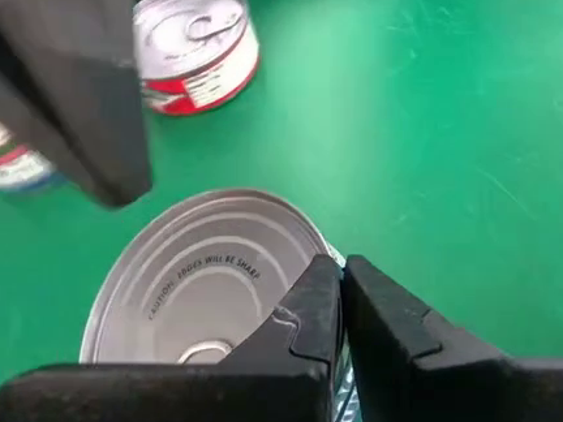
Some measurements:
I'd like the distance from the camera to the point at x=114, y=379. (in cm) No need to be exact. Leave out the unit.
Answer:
3
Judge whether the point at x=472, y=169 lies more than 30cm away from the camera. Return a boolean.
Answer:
False
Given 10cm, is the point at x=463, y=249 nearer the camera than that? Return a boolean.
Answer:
False
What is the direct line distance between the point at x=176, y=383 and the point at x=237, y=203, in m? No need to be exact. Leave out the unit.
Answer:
0.11
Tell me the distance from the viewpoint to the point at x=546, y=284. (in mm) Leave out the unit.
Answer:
165
